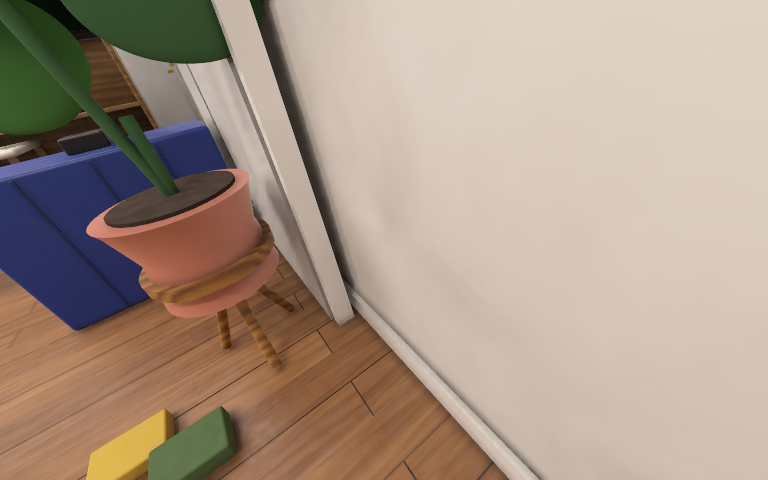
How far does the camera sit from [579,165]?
26.9 centimetres

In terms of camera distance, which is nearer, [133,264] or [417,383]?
[417,383]

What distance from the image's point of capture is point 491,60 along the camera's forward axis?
0.292 meters

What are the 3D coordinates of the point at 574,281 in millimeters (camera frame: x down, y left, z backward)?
(48, -220, -327)

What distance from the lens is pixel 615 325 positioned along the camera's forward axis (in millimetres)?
310

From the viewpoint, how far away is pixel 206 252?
73.3 cm

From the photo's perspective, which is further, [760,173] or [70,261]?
[70,261]

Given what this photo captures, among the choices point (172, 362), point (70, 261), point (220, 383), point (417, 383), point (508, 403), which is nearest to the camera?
point (508, 403)

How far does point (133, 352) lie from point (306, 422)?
90.4 cm

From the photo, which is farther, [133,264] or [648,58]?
[133,264]

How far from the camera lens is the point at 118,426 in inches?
37.07

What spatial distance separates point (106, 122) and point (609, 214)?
95.7 centimetres

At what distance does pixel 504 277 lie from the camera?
16.48 inches

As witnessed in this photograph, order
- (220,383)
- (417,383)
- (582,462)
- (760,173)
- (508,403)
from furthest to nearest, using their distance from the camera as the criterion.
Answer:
(220,383), (417,383), (508,403), (582,462), (760,173)

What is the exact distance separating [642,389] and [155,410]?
4.323 feet

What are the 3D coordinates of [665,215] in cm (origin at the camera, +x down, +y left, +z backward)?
(-2.0, -23.1, -23.3)

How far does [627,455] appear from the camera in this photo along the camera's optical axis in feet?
1.241

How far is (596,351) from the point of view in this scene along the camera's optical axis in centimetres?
34.5

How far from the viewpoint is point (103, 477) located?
0.774m

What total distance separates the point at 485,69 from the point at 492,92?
0.96 inches

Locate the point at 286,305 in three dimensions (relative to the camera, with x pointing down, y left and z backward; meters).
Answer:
(0.277, 0.412, -1.198)

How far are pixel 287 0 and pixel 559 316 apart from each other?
751 mm

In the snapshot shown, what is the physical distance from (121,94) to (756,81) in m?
3.027
